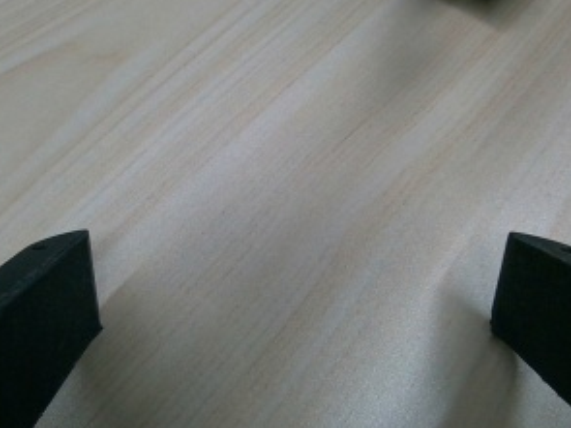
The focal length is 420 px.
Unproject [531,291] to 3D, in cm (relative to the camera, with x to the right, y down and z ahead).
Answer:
(4.4, 1.4, 7.7)

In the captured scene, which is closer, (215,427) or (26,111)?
(215,427)

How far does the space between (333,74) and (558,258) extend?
0.088 m

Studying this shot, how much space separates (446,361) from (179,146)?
0.289 feet

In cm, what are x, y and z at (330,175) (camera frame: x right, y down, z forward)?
(1.2, -1.1, 11.8)

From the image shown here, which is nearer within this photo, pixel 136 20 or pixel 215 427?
pixel 215 427

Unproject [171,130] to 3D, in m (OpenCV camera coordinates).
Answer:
(-0.034, -0.024, 0.122)

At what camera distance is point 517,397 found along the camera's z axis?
9.4 centimetres

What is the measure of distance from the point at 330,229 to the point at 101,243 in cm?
5.9

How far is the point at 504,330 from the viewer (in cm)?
9.6

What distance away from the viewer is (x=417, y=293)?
0.340 ft

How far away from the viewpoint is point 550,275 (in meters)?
0.073

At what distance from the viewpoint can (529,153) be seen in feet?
0.411

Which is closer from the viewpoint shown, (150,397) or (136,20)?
(150,397)

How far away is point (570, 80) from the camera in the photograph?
140mm

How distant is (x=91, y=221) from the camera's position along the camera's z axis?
10.7cm

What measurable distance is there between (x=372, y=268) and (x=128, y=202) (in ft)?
0.216

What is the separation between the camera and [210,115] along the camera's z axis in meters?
0.125

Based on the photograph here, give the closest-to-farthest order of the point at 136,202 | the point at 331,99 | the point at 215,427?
the point at 215,427, the point at 136,202, the point at 331,99

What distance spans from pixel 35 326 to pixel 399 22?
0.144 meters

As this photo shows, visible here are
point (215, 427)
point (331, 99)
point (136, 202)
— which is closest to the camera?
point (215, 427)

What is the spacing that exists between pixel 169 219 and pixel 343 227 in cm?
4.6

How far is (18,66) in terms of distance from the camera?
130 millimetres
